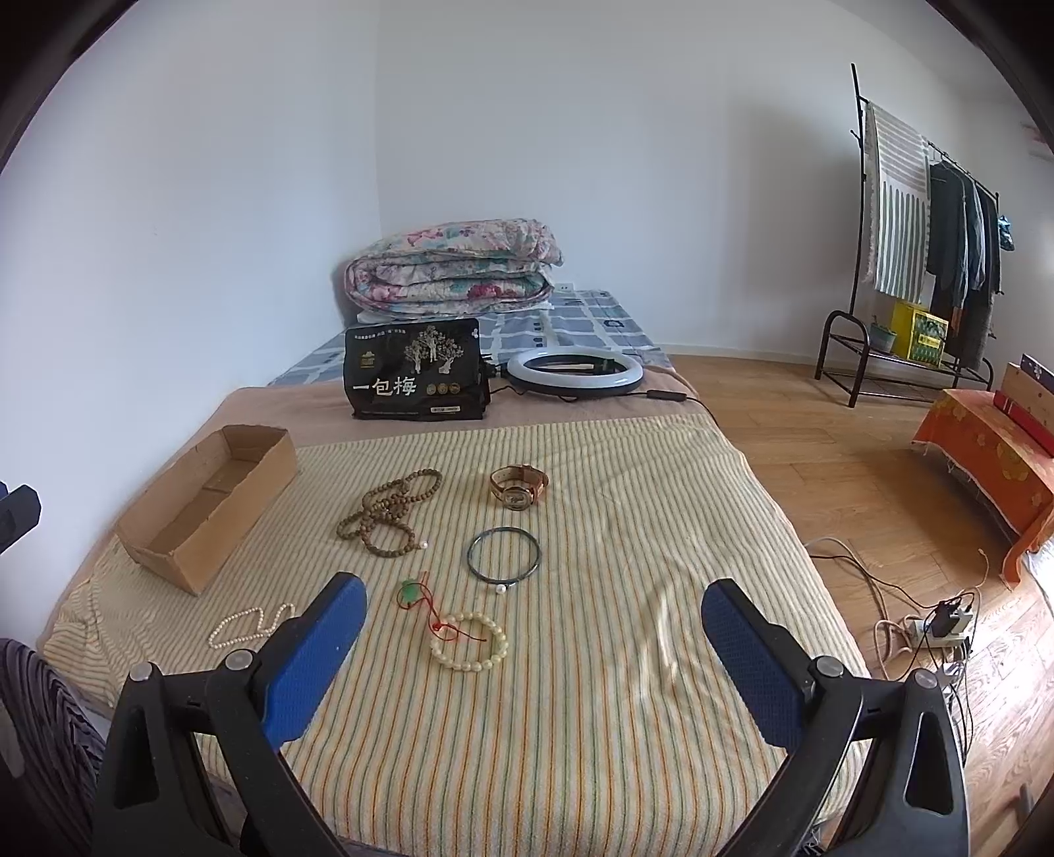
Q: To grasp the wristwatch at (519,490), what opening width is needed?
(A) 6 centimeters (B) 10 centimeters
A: (A) 6 centimeters
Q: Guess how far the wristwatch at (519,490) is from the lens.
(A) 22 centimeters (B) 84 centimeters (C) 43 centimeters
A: (C) 43 centimeters
